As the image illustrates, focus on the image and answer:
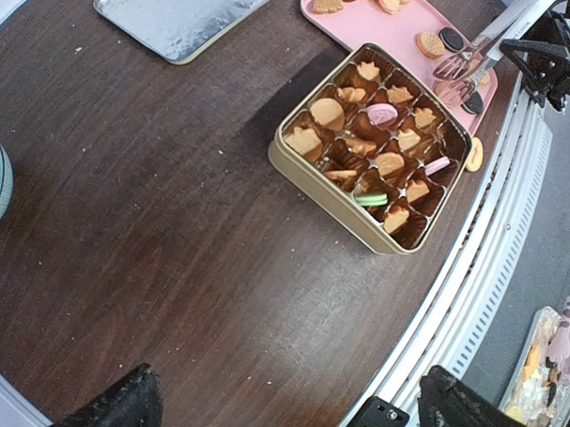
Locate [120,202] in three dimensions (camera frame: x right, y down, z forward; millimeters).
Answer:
(-167, -12, 293)

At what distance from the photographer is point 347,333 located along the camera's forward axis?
32.3cm

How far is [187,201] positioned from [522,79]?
64.3cm

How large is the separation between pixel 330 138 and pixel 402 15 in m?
0.298

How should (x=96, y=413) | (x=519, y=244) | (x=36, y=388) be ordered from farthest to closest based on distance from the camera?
(x=519, y=244)
(x=36, y=388)
(x=96, y=413)

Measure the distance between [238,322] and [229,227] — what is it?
0.096 meters

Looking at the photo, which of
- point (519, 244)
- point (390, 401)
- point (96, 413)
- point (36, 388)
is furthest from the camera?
point (519, 244)

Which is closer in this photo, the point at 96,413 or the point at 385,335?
the point at 96,413

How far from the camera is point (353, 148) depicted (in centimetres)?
30.9

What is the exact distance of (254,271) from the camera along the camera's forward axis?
31.3 cm

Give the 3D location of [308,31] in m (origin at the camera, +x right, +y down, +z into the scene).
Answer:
(0.030, -0.240, 0.370)

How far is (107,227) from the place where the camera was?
0.941 ft

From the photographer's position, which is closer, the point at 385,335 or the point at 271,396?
the point at 271,396

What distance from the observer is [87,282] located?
0.899ft

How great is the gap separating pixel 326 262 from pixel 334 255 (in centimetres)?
1.2

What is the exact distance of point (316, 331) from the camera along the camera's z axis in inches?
12.47

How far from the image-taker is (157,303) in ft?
0.942

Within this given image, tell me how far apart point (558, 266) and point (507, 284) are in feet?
0.550

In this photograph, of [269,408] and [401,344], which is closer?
[269,408]

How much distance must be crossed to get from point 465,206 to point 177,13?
0.455m

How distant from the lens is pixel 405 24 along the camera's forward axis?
1.337 feet

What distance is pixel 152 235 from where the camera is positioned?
29.6 centimetres

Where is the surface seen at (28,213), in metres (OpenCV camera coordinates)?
(-0.279, -0.003, 0.268)
